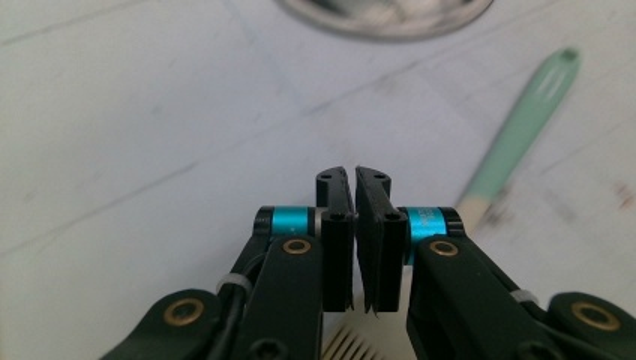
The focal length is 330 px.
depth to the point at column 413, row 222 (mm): 78
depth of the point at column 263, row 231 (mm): 81
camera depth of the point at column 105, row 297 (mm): 117
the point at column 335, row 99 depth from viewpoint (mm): 159
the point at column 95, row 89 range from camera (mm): 165
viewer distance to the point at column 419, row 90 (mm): 160
